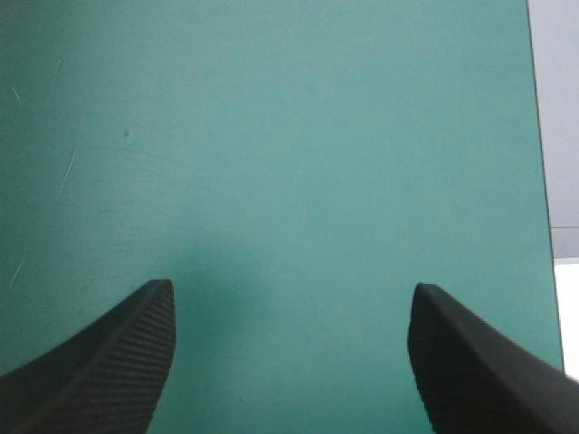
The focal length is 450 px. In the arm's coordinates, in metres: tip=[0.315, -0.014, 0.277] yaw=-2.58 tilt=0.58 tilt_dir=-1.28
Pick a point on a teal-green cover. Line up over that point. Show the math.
Teal-green cover: at (300, 160)
Where the gripper would land: (238, 293)
Gap right in the image ≈ 0.044 m
Gap up in the image ≈ 0.100 m
Image right, in the arm's axes = (cos(yaw), sin(yaw)) = (cos(-2.58), sin(-2.58)) = (-0.846, -0.533)
Image up, in the arm's axes = (-sin(yaw), cos(yaw)) = (0.533, -0.846)
Move = gap right × image right + gap up × image up = 0.044 × (-0.846, -0.533) + 0.100 × (0.533, -0.846) = (0.016, -0.108) m
New position = tip + move = (0.315, -0.014) + (0.016, -0.108) = (0.331, -0.122) m
Length of the move = √(0.016² + (-0.108)²) = 0.109 m
Already lined up (within 0.02 m)? 0.109 ≥ 0.02, so no
